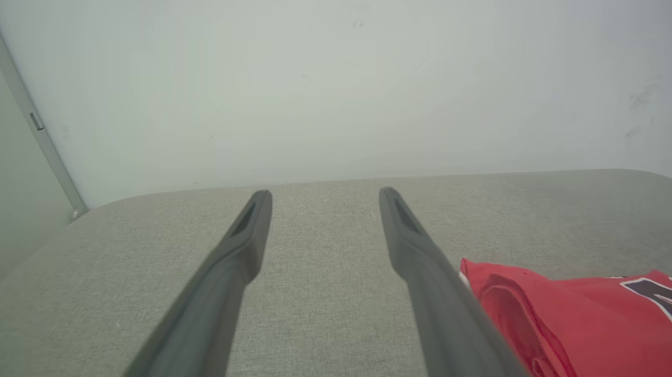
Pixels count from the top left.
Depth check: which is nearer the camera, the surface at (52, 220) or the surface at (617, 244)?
surface at (617, 244)
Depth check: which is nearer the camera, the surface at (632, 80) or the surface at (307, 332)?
surface at (307, 332)
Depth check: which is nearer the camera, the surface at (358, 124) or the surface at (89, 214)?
surface at (89, 214)
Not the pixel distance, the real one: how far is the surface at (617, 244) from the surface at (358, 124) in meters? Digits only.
0.462
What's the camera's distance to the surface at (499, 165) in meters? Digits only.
0.684
